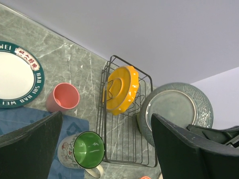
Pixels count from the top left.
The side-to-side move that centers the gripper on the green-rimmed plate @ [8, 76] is 300 millimeters left.
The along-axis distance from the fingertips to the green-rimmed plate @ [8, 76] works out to 249 millimeters.
